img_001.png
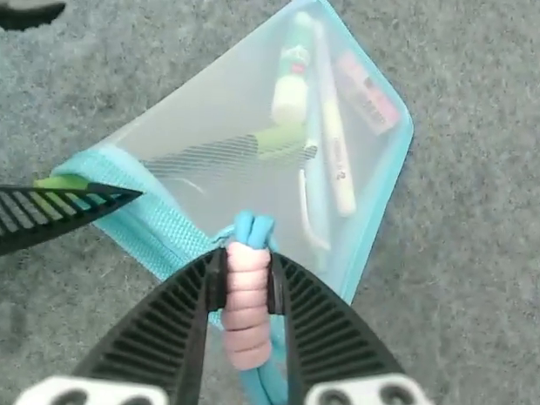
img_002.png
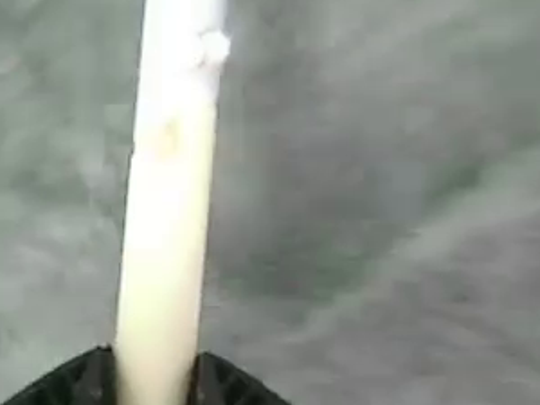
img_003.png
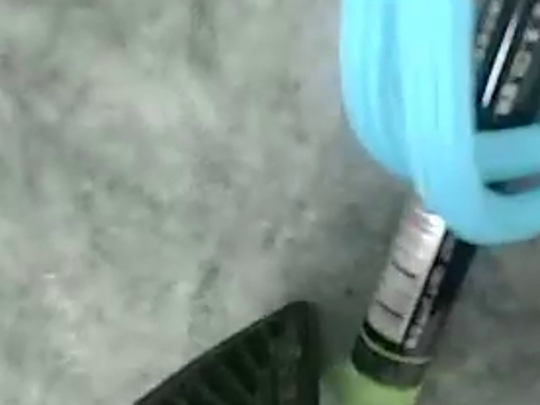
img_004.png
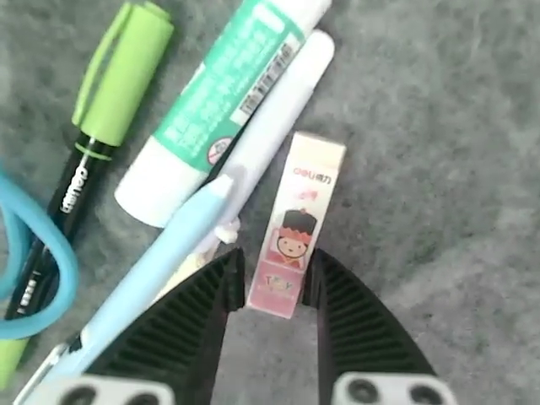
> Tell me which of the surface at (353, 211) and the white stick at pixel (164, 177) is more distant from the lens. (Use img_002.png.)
surface at (353, 211)
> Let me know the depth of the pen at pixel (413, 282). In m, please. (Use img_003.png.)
0.11
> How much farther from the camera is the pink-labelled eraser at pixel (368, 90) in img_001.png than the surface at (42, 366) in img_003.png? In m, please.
0.16
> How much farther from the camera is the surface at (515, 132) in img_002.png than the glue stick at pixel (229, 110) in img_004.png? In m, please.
0.06
